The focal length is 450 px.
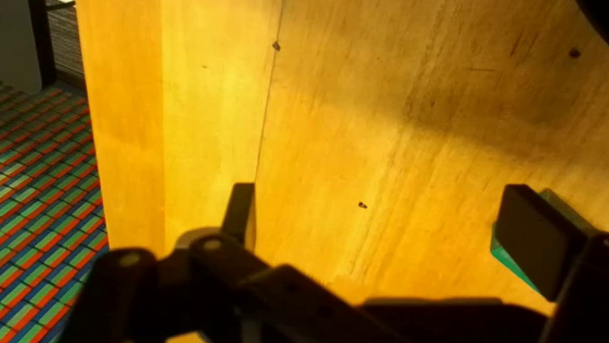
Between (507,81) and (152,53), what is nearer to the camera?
(507,81)

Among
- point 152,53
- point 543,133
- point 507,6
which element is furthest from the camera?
point 152,53

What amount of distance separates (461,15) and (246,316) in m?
0.185

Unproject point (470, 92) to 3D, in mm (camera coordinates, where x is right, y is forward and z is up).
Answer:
(87, 236, 41)

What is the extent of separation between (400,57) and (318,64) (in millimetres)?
48

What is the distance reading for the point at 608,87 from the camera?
210mm

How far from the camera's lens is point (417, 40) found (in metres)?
0.232

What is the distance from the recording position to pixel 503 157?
248 millimetres

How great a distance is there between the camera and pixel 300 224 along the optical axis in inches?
13.35

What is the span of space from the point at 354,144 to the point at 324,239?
0.091 metres

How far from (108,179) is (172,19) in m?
0.181

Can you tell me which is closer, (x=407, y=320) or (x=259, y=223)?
(x=407, y=320)

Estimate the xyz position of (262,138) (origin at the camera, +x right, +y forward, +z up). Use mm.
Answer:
(-29, 308, 23)

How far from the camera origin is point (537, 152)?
0.786 ft

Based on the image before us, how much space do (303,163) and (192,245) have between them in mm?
197

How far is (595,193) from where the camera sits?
239 millimetres

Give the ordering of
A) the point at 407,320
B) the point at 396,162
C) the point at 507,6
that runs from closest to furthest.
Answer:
1. the point at 407,320
2. the point at 507,6
3. the point at 396,162

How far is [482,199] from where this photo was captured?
268 millimetres

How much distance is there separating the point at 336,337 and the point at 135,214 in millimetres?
377

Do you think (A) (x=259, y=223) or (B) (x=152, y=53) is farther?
(A) (x=259, y=223)

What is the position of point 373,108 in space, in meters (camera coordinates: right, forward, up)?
(0.040, 0.263, 0.037)

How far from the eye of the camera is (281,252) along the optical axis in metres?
0.365

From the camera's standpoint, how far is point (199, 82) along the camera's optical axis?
0.303 m
